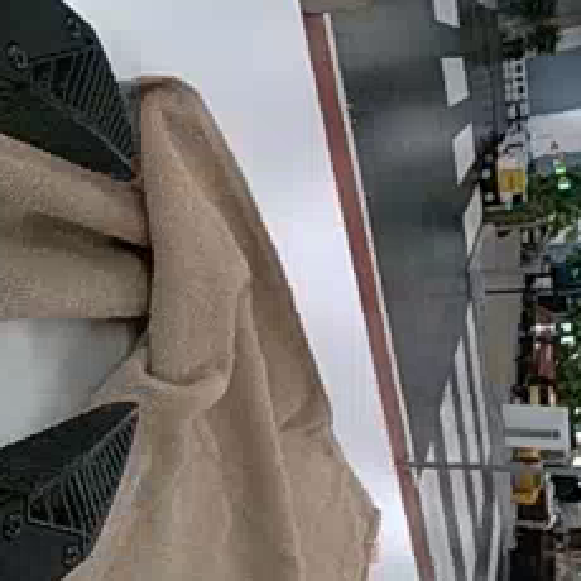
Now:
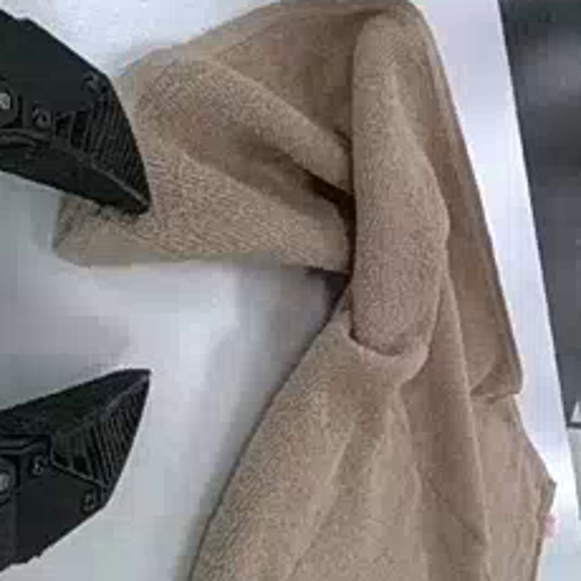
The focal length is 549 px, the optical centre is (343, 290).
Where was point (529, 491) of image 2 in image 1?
[352, 520]
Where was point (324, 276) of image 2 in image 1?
[127, 321]
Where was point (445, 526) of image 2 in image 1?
[257, 553]
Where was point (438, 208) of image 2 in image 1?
[233, 257]
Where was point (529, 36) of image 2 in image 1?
[375, 105]
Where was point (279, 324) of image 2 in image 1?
[76, 364]
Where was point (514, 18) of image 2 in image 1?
[361, 89]
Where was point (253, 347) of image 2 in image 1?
[47, 385]
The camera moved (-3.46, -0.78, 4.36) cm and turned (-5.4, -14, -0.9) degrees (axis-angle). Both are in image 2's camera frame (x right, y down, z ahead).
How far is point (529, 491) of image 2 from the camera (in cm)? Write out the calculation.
Match in image 1: (352, 520)
Lens distortion: small
Corrected for the turn = (352, 520) rotated by (5.4, 14, 0.9) degrees = (484, 469)
Parallax in x = 484 - 529 = -45 px
Pixels from centre = 484 - 343 = 141 px
Depth = (focal length * move right - pixels from centre * move ahead) / parallax = (549 * (-3.46) - 141 * 4.36) / (-45) = (-1899.54 - 614.76) / (-45) = -2514.3 / (-45) = 55.9 cm
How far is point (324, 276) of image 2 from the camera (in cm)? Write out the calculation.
Match in image 1: (127, 321)
Lens distortion: small
Corrected for the turn = (127, 321) rotated by (5.4, 14, 0.9) degrees = (271, 266)
Parallax in x = 271 - 324 = -53 px
Pixels from centre = 271 - 343 = -72 px
Depth = (focal length * move right - pixels from centre * move ahead) / parallax = (549 * (-3.46) - (-72) * 4.36) / (-53) = (-1899.54 - (-313.92)) / (-53) = -1585.62 / (-53) = 29.9 cm
